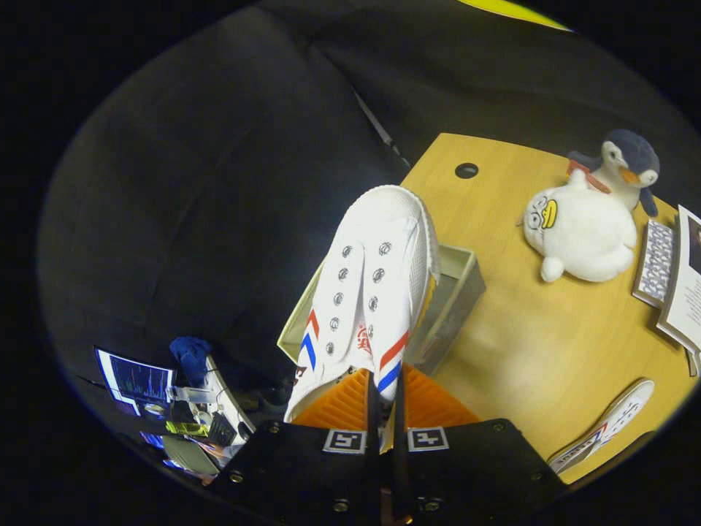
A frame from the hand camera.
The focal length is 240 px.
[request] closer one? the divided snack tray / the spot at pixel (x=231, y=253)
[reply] not visible
[request] Point to the wooden table, then give the depth in centimeters.
[reply] (x=532, y=351), 25.8 centimeters
[request] Give a pixel on the open storage box, and its distance along the optical axis in centimeters.
[reply] (x=456, y=292), 24.2 centimeters
